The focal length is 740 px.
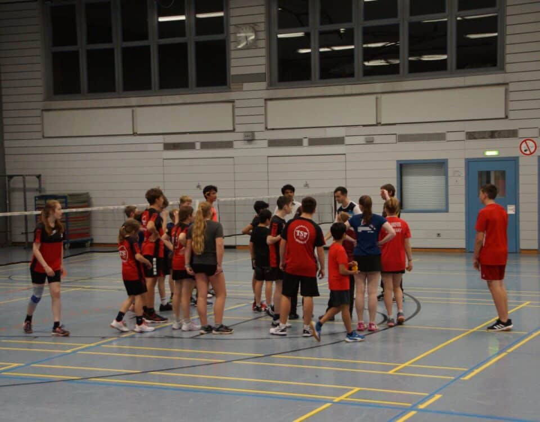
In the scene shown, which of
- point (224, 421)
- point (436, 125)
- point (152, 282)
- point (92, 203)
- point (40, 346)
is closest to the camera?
point (224, 421)

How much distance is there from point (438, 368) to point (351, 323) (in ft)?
6.68

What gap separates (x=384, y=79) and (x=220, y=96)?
5.16m

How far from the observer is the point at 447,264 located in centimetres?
1802

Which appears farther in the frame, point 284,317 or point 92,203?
point 92,203

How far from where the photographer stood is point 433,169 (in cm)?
2139

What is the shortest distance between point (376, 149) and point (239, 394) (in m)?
15.5

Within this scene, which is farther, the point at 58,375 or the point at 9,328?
the point at 9,328

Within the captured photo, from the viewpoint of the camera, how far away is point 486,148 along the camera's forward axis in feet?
67.6

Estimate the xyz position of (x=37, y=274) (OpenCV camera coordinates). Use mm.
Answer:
(-3123, 857, 9969)

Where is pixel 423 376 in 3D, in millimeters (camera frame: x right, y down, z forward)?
(1560, 1674, 7531)

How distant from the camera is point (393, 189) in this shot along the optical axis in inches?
450

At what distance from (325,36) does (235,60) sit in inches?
113

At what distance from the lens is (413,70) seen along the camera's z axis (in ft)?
70.6

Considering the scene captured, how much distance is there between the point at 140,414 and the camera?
6438mm

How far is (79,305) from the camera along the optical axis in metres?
12.7

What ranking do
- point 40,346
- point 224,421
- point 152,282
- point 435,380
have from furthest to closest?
point 152,282
point 40,346
point 435,380
point 224,421

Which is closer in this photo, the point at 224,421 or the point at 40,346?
the point at 224,421

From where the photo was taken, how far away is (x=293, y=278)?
31.2 ft

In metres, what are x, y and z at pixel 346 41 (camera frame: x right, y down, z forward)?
(2.28, -5.07, 22.20)

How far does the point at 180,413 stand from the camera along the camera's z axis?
6.44 meters

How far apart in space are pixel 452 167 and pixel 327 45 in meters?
5.28

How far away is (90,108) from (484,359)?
19.1 meters
